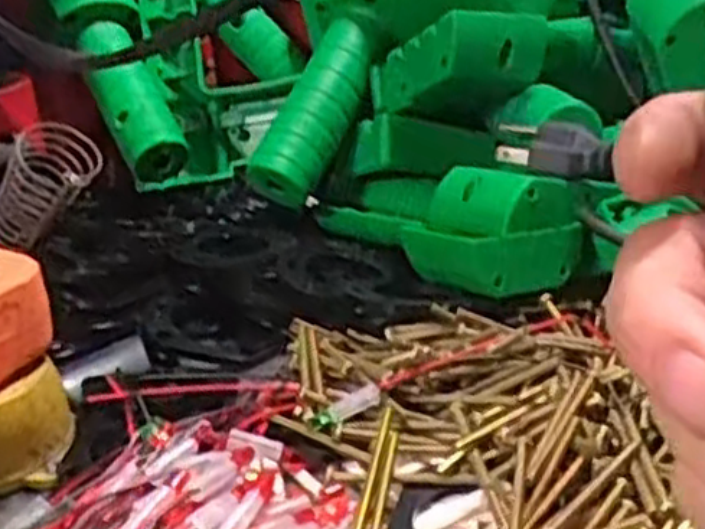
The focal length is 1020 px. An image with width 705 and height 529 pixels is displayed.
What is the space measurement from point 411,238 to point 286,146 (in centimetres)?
8.2

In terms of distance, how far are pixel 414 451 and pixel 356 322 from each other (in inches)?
3.38

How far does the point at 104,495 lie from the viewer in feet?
1.011

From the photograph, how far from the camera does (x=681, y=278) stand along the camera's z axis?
0.179 m

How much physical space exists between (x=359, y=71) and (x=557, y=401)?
21.0 centimetres

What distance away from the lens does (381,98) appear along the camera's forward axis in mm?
490

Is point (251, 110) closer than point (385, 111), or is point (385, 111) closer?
point (385, 111)

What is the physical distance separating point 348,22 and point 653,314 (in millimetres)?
360

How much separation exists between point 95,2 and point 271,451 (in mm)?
324

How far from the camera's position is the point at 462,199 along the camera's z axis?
1.405 ft

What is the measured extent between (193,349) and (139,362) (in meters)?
0.023

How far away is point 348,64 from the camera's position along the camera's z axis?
1.600 feet

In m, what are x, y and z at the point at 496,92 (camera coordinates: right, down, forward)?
(0.066, -0.079, 0.472)

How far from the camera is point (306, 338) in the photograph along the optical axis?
1.301 ft

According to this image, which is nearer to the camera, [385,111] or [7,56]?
[385,111]

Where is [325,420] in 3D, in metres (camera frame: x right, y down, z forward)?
(-0.010, 0.054, 0.354)

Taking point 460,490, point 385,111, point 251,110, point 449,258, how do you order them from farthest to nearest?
1. point 251,110
2. point 385,111
3. point 449,258
4. point 460,490

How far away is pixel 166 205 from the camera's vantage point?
56.7cm

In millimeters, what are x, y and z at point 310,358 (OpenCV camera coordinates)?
(-16, 35, 386)

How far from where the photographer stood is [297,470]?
1.137ft

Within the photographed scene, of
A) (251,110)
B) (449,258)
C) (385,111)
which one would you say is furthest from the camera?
(251,110)

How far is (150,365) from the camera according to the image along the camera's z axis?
0.420 m

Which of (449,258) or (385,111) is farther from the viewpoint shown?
(385,111)
